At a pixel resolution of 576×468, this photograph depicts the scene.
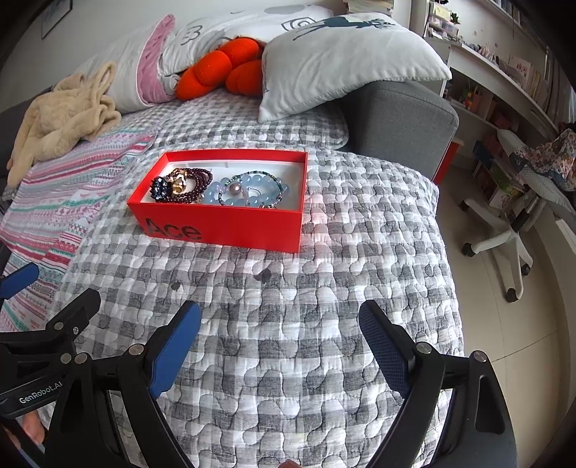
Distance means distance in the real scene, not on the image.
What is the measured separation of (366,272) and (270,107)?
37.8 centimetres

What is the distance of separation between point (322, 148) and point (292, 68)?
175mm

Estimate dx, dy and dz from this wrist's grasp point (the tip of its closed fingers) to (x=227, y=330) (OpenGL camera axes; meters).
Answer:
(-0.046, -0.036, -0.042)

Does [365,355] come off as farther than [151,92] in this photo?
No

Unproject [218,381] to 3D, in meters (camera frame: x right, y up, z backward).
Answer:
(-0.049, -0.107, -0.143)

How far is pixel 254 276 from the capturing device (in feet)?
0.662

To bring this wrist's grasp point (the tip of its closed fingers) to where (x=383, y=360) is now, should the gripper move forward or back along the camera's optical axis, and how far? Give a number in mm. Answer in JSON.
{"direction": "back", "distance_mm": 53}

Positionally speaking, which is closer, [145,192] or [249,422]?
[249,422]

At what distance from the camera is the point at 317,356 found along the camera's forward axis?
0.156 meters

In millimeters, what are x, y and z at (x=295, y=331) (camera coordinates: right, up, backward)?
(11, -72, -170)

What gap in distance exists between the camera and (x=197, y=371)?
14.7 cm

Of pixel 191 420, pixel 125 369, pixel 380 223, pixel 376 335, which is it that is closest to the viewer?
pixel 125 369

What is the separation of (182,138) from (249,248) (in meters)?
0.349

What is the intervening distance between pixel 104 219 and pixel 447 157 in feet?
4.201

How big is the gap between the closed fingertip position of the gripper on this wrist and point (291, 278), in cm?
7.1

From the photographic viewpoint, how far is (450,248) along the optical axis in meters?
0.696

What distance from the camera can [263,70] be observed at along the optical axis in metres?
0.388

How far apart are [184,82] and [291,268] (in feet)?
2.379

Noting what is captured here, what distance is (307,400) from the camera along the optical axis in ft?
0.440

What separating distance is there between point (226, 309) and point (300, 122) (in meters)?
0.405

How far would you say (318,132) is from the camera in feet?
1.300

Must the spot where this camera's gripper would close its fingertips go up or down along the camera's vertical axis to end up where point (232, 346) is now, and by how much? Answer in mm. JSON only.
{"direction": "down", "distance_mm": 47}

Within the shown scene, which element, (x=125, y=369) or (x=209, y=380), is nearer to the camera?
(x=125, y=369)

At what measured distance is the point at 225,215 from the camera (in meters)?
0.183

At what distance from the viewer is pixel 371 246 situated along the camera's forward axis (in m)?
0.222

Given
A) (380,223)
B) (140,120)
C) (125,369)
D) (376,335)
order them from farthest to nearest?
(140,120) → (380,223) → (376,335) → (125,369)

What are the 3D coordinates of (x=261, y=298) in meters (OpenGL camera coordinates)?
(-0.018, -0.048, -0.188)
